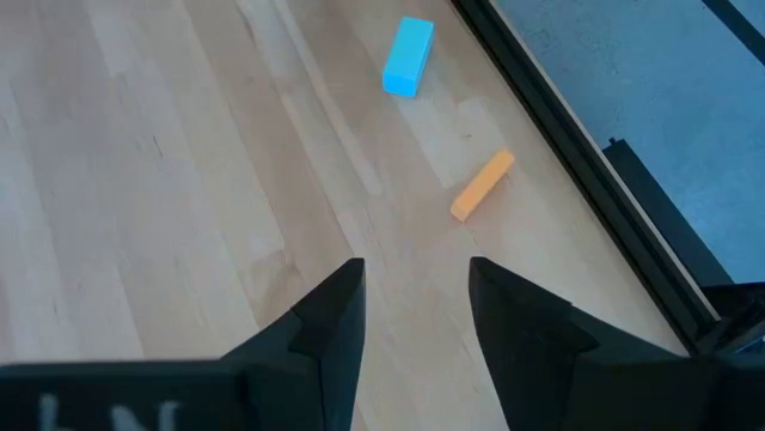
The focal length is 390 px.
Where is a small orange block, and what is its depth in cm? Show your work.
Location: (495, 169)
Opposite edges: (454, 216), (508, 154)
Size in pixels = √((508 - 454)² + (216 - 154)²) = 82 px
Actual size ≈ 6.5 cm
Distance = focal length · actual size / size in pixels = 390 · 6.5 / 82 = 30.9 cm
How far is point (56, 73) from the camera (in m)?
0.385
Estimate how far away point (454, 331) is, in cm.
30.6
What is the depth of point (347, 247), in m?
0.327
